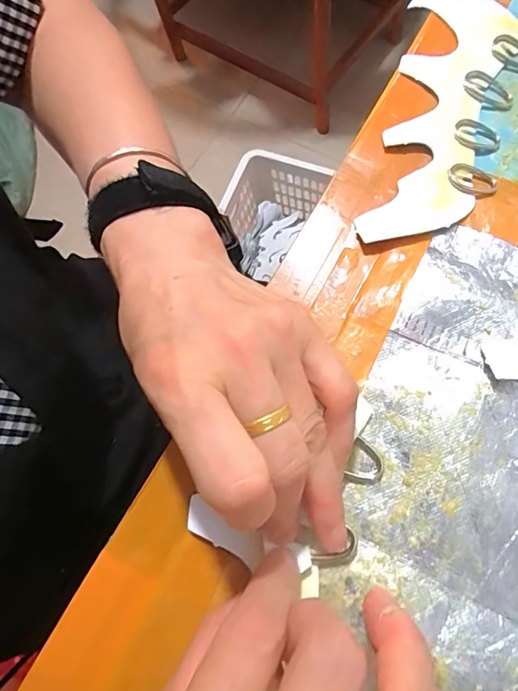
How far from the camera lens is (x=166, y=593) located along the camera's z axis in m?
0.201

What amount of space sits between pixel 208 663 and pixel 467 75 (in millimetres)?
315

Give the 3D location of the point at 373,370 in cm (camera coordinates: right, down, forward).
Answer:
(5.9, 1.1, 20.8)

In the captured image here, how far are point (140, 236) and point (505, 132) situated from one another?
0.219 metres

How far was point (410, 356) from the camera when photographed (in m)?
0.207

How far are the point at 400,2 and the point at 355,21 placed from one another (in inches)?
9.61

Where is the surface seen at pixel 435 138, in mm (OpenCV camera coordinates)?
(106, -123, 232)

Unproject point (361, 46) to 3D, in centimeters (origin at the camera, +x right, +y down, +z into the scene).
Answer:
(39.1, -110.5, 146.2)

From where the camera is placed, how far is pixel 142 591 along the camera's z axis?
203 mm

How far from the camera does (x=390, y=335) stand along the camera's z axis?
0.209 meters

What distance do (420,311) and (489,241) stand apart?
0.058 m

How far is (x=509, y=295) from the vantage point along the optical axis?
0.201m

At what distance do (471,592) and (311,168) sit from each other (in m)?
0.830

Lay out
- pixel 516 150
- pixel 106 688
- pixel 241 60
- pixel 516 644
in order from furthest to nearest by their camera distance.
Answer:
pixel 241 60 > pixel 516 150 > pixel 106 688 > pixel 516 644

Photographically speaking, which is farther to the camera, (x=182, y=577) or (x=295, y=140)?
(x=295, y=140)

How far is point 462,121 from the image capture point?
0.232 m

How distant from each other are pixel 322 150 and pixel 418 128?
1.071 meters

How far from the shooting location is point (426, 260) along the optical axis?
216 mm

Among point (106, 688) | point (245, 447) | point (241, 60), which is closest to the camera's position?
point (245, 447)

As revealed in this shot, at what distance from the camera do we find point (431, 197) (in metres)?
0.220

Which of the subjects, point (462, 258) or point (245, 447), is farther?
point (462, 258)

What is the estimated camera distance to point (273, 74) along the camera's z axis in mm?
1143
